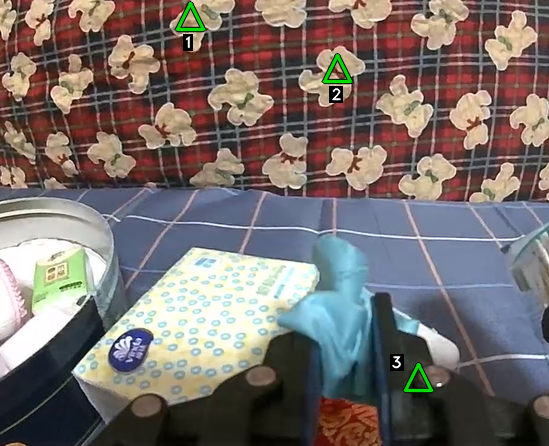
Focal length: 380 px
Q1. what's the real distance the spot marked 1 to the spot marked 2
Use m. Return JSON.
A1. {"result_m": 0.184}

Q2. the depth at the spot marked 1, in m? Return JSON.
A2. {"result_m": 0.376}

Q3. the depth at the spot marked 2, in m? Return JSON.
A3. {"result_m": 0.399}

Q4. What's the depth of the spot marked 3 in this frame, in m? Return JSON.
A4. {"result_m": 0.073}

